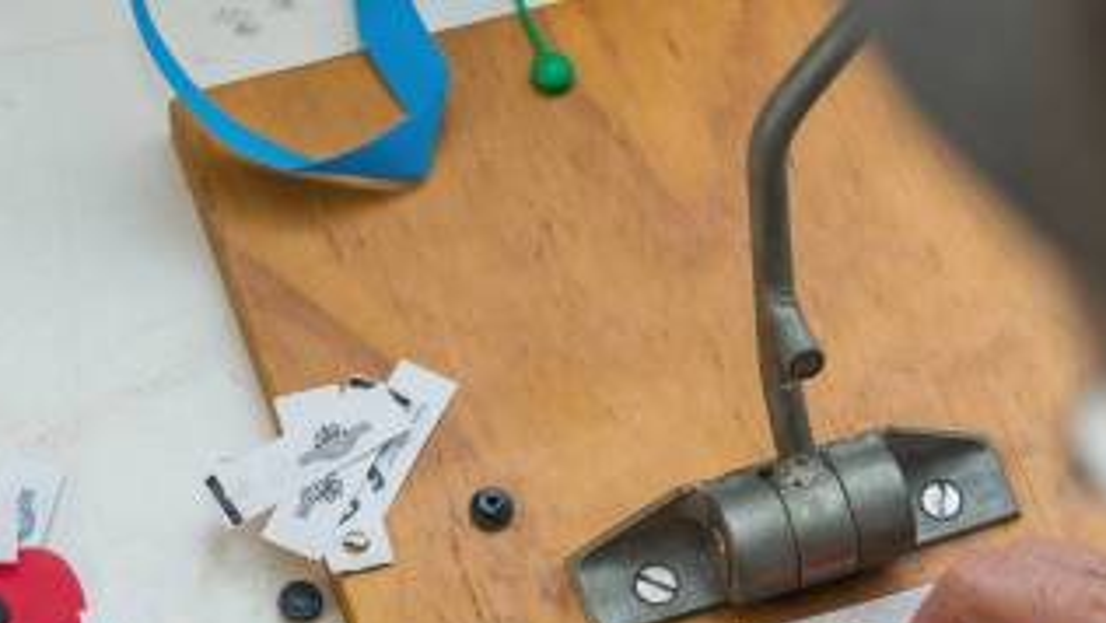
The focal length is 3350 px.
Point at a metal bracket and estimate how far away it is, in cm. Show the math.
Location: (789, 526)
Opposite edges: (579, 589), (999, 463)
Size in the image = √((999 − 579)² + (589 − 463)²) = 438 px
Real size ≈ 9.0 cm
Distance = focal length × real size ÷ size in the image = 3350 × 9.0 ÷ 438 = 68.8 cm
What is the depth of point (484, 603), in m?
0.692
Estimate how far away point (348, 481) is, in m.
0.704
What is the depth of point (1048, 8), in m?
0.388
